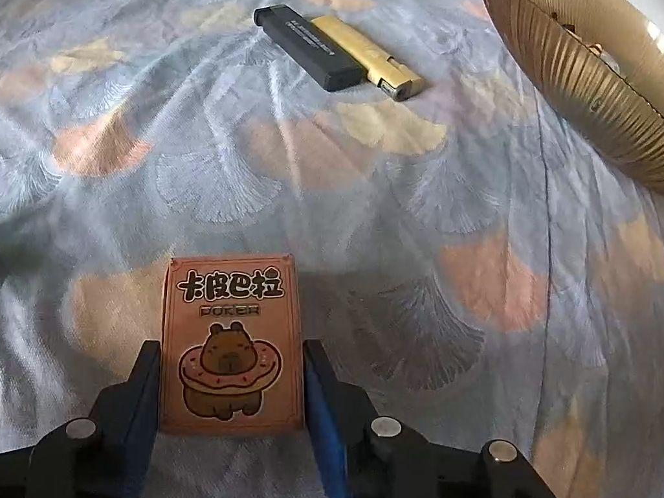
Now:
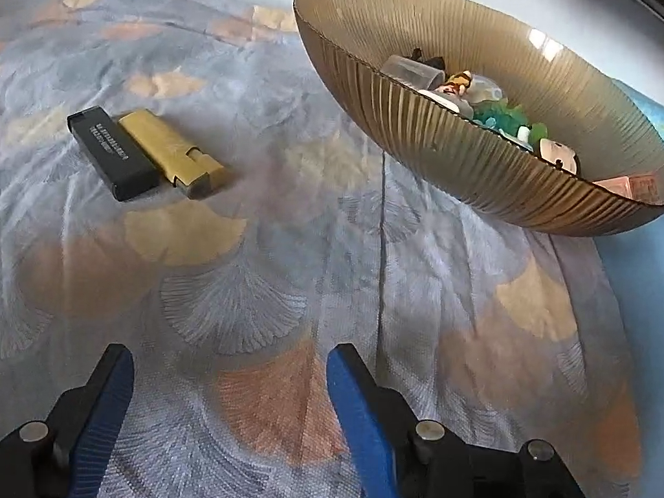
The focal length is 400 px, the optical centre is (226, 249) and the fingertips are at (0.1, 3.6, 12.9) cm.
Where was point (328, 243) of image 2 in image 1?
[508, 158]
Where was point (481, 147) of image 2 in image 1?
[633, 109]
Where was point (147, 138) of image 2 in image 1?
[345, 41]
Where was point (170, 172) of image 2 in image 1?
[374, 74]
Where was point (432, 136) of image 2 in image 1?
[598, 92]
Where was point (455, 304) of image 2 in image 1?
[594, 229]
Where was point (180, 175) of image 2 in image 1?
[386, 78]
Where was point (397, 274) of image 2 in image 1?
[556, 195]
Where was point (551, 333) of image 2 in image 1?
[654, 274]
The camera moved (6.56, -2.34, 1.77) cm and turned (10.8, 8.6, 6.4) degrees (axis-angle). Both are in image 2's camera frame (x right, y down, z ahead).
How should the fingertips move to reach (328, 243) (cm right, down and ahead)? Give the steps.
Match in image 1: (508, 158)
Lens distortion: too large to triangulate
Depth ≈ 16.5 cm
Right of the camera = (x − centre x) × depth / focal length = (328 − 226) × 16.5 / 400 = 4.2 cm
Down from the camera = (y − centre y) × depth / focal length = (243 − 249) × 16.5 / 400 = -0.2 cm
From the fingertips = (right, down, depth) − fingertips = (4.2, -0.2, 16.5) − (0.1, 3.6, 12.9) = (4.1, -3.8, 3.6) cm
Is that point where the fingertips would close? no
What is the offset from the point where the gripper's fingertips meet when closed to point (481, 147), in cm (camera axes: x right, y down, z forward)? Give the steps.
Match in image 1: (633, 109)
Lens distortion: too large to triangulate
Depth ≈ 11.2 cm
Right of the camera ≈ 8.6 cm
Down from the camera ≈ -3.5 cm
From the fingertips = (right, down, depth) − fingertips = (8.6, -3.5, 11.2) − (0.1, 3.6, 12.9) = (8.5, -7.1, -1.7) cm
Is that point where the fingertips would close? no
